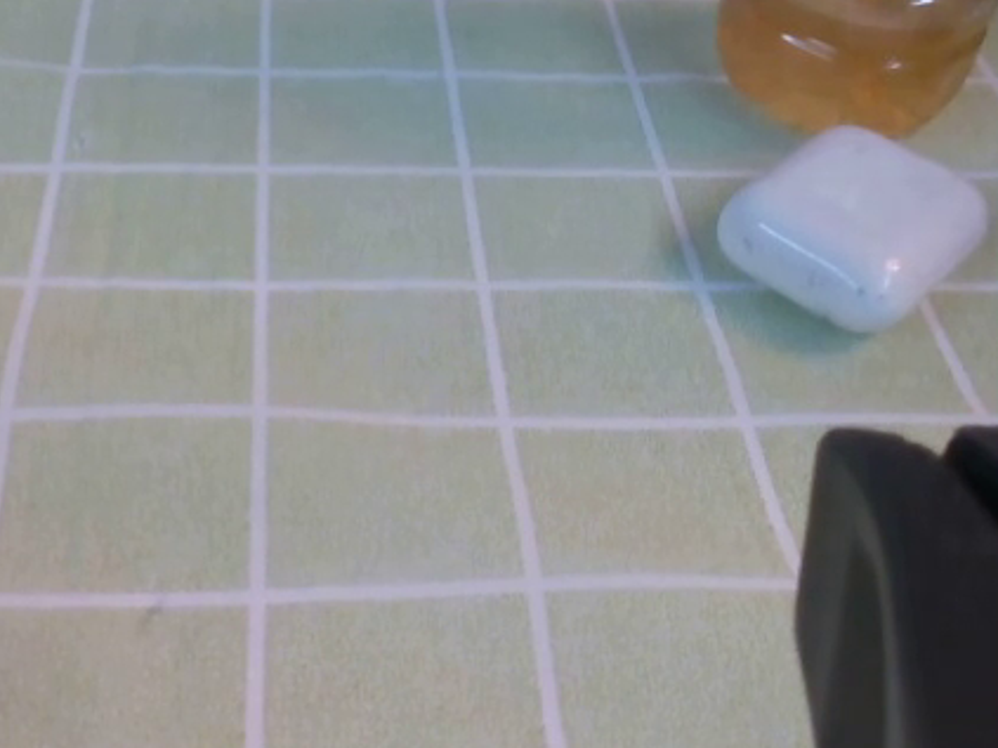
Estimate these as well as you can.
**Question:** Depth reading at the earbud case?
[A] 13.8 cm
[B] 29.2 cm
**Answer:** B

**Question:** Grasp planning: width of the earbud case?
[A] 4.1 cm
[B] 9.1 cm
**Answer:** A

